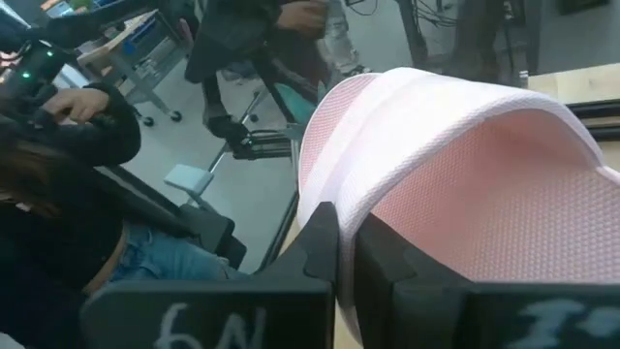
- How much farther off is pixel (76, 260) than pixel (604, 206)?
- 25.7 inches
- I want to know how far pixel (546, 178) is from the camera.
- 5.0 inches
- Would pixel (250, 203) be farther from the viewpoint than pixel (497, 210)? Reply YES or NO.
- YES
